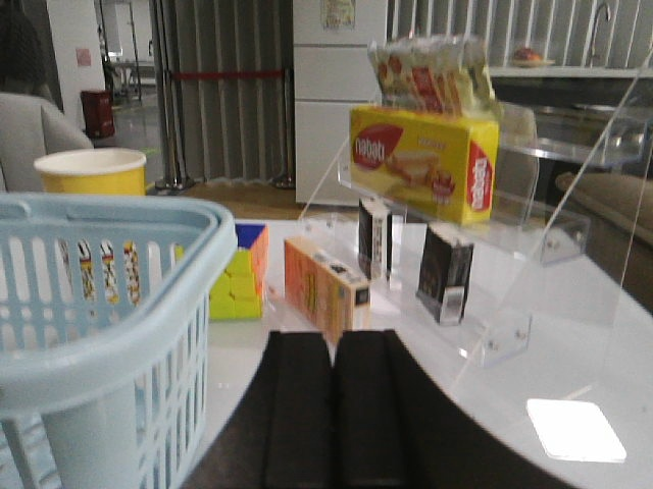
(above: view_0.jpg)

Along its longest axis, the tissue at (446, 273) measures 82 mm.
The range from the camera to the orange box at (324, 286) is 537 mm.
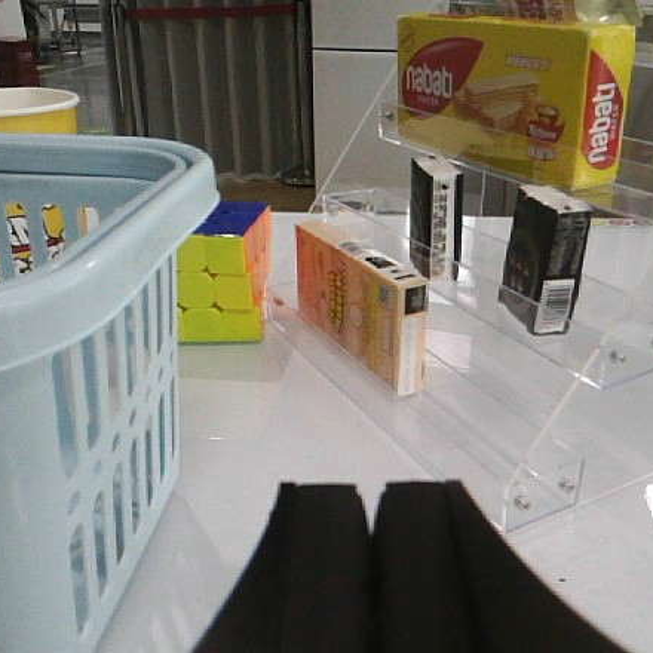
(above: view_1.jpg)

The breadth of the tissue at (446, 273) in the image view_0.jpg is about 48 mm.
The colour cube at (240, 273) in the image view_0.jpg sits 576 mm from the camera.
